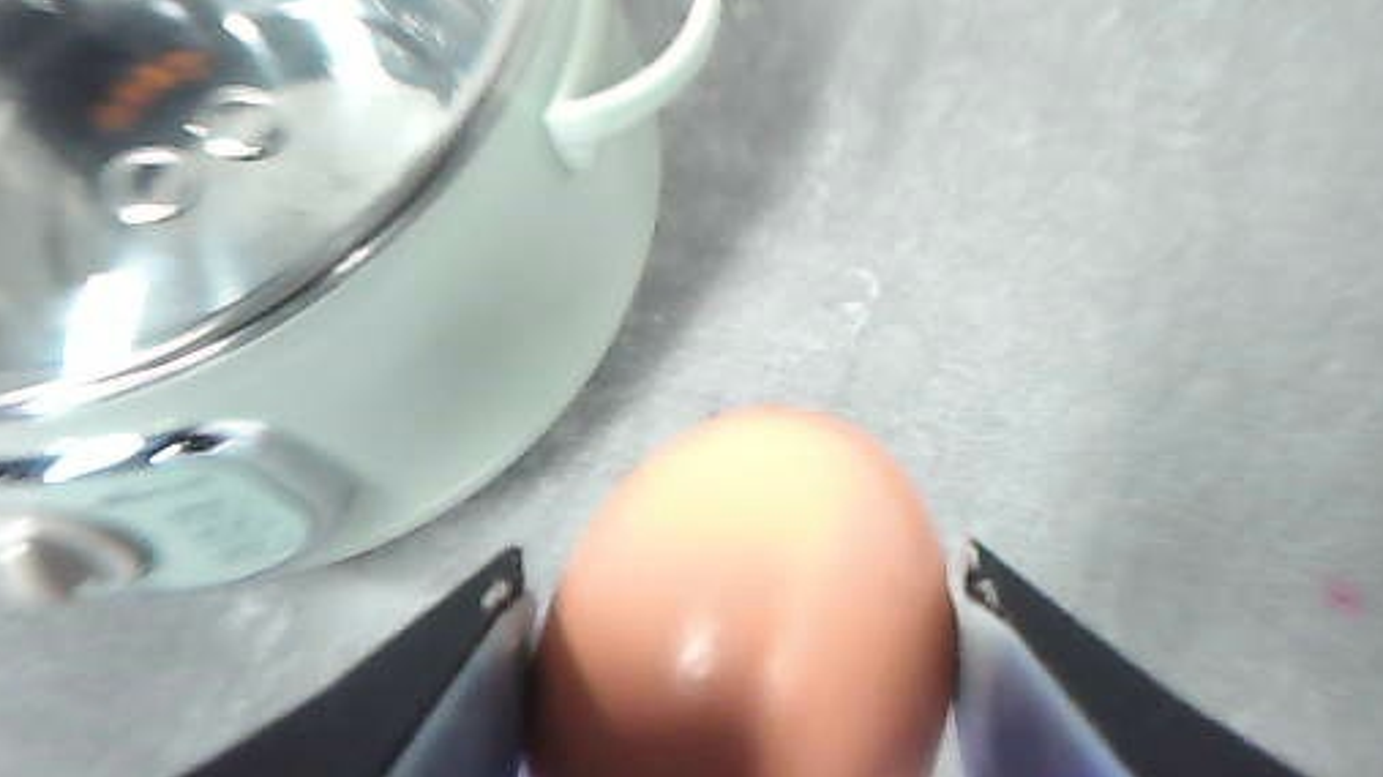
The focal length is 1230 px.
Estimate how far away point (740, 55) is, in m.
0.444
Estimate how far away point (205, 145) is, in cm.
42.0
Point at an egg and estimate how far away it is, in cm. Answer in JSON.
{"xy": [748, 658], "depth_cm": 10.6}
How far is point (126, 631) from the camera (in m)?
0.375
